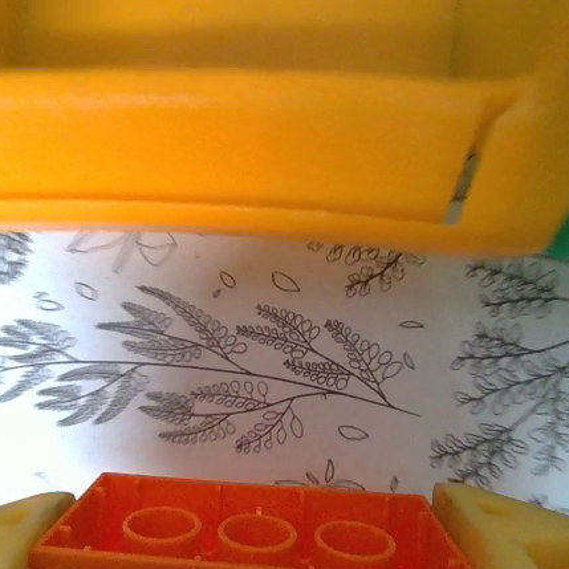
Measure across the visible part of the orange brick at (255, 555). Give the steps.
Actual size ~ 6.1 cm
Edges: (32, 555), (463, 555)
Apparent size = 463 - 32 = 431 px
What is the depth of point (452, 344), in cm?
11.3
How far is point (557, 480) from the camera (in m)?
0.11
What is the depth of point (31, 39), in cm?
12.0
